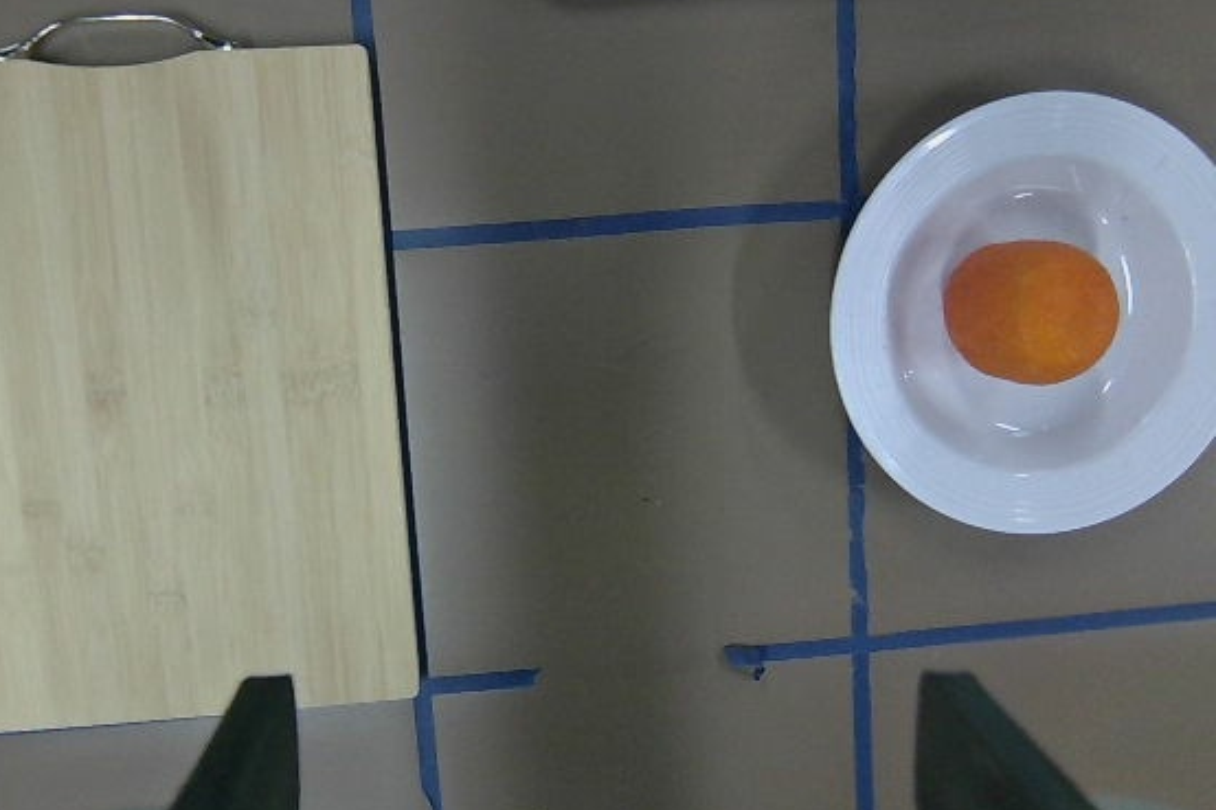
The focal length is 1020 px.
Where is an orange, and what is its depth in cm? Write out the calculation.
Location: (1028, 304)
Edges: (1031, 240), (1031, 383)
Size in the image = 383 - 240 = 143 px
Real size ~ 6.8 cm
Depth = focal length * real size / size in the image = 1020 * 6.8 / 143 = 48.5 cm
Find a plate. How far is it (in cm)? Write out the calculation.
Location: (1087, 172)
Edges: (1022, 95), (1022, 532)
Size in the image = 532 - 95 = 437 px
Real size ~ 22.1 cm
Depth = focal length * real size / size in the image = 1020 * 22.1 / 437 = 51.6 cm
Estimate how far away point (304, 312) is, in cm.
50.7
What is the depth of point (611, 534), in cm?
54.2
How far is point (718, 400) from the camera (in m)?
0.536
